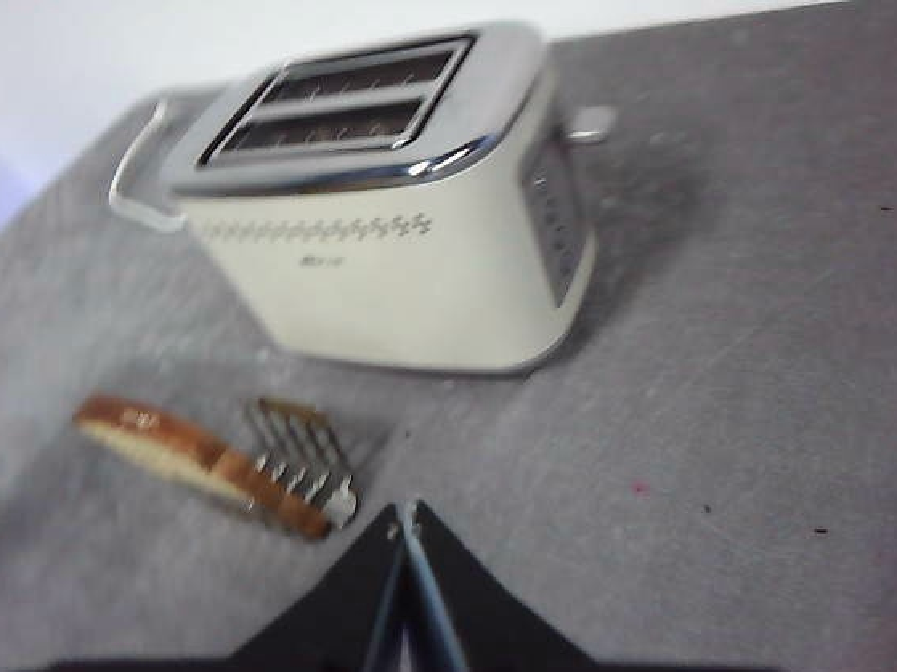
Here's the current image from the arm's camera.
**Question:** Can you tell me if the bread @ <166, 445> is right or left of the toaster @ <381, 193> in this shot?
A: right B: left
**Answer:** B

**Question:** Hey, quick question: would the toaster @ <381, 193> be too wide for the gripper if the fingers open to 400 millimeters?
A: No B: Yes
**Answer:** A

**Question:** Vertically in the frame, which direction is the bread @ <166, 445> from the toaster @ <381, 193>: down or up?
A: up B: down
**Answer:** B

